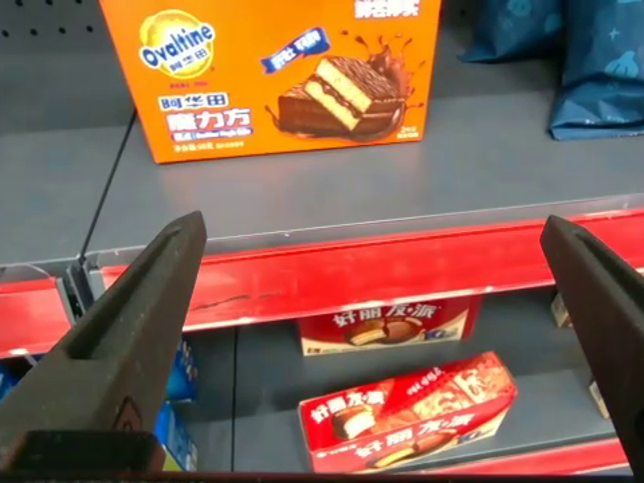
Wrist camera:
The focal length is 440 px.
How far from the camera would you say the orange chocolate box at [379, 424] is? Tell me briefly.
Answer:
Looks like 47.4 centimetres.
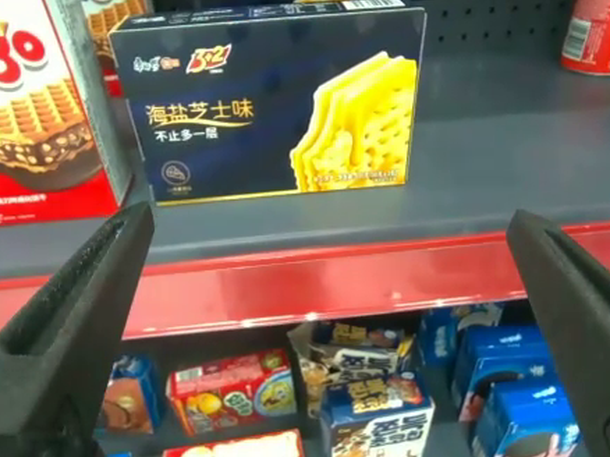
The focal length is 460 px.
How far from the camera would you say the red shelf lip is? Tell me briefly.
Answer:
Looks like 24.8 centimetres.
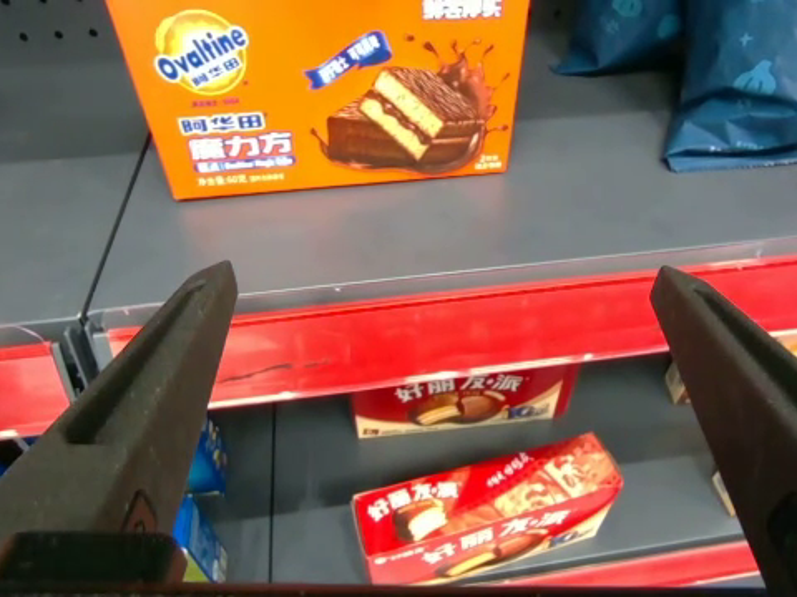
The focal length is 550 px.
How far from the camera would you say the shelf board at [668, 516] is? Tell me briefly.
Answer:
Looks like 58.9 centimetres.
